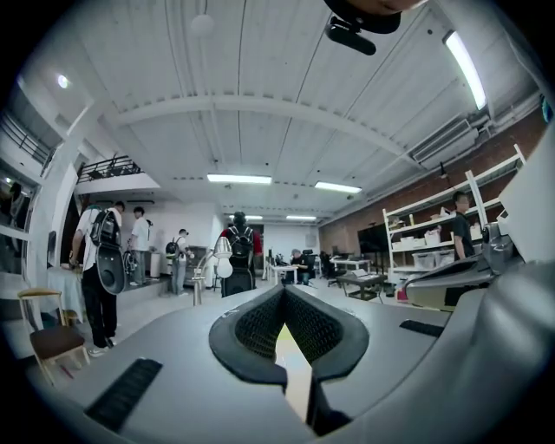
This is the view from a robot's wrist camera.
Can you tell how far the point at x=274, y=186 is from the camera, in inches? 139.3 inches
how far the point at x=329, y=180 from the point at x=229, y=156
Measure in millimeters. 2468 millimeters
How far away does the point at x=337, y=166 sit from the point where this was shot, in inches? 106.1 inches
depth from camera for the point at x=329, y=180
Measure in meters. 3.271 meters
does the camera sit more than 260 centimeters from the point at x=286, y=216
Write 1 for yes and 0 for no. 1
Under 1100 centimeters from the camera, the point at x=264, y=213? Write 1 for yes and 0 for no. 1
